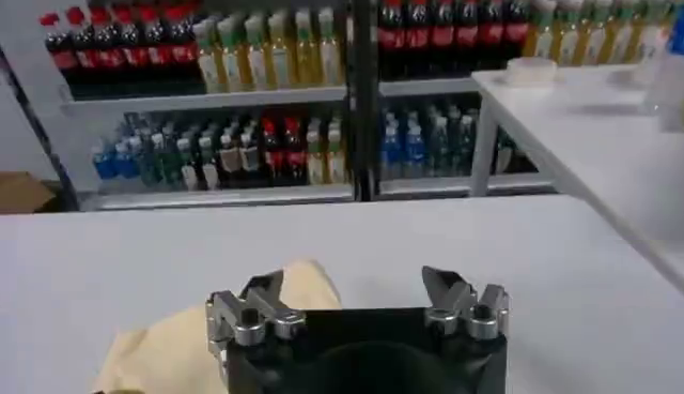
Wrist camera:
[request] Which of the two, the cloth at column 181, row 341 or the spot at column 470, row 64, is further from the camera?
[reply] spot at column 470, row 64
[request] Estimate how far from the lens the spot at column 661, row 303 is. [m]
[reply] 0.262
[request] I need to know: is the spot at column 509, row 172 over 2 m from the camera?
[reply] No.
